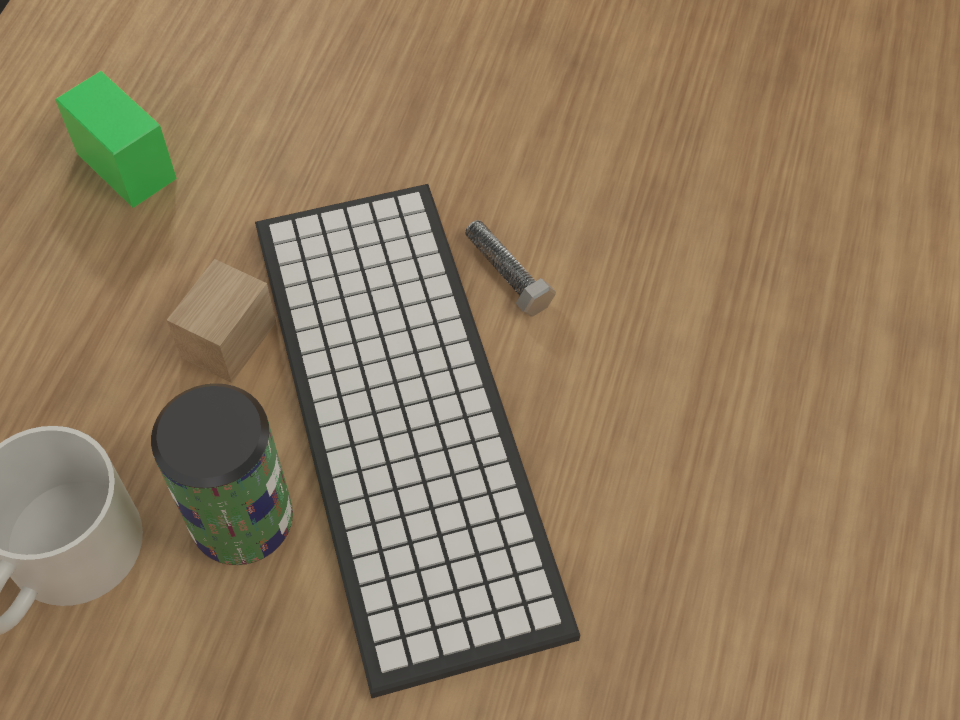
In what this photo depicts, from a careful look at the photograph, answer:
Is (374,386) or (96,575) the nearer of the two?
(96,575)

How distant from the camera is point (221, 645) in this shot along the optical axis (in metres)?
0.78

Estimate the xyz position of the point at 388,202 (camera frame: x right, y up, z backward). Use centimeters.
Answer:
(-6.7, 11.5, -92.8)

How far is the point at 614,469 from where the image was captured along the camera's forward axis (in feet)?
2.75

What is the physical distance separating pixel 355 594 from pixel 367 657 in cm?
4.0

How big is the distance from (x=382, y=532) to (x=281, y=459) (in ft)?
0.30

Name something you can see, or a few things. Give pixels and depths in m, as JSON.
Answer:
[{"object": "can", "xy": [223, 472], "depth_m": 0.701}, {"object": "bolt", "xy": [511, 270], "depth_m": 0.896}]

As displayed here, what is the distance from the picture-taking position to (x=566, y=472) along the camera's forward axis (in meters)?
0.84

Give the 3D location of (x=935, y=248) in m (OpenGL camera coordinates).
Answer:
(0.333, 0.081, -0.932)

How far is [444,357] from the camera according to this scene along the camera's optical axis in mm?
865

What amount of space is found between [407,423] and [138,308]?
0.712 ft

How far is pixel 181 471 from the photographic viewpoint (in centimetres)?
70.1

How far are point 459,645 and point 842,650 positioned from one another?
23.4cm

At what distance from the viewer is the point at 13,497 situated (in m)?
0.80

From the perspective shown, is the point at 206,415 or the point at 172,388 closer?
the point at 206,415

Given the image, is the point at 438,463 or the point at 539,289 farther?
the point at 539,289

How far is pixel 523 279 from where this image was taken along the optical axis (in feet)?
2.93

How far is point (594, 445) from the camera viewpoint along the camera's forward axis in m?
0.85
